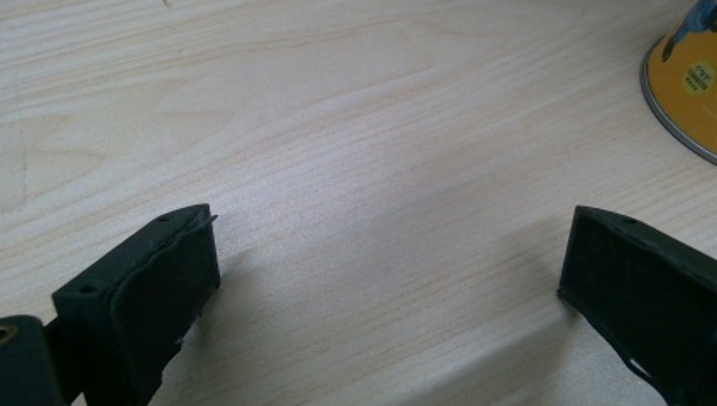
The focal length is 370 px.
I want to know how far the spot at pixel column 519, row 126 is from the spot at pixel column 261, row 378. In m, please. That's roughly 0.107 meters.
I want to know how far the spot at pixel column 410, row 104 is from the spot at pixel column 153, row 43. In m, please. That's roughly 0.100 meters.
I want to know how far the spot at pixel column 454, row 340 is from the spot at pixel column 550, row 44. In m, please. That's roughly 0.118 meters.
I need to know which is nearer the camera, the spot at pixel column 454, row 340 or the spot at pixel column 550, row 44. Closer: the spot at pixel column 454, row 340
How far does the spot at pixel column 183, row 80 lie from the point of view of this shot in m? 0.130 meters from the camera.
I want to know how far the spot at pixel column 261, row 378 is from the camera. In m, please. I'd say 0.086 meters.
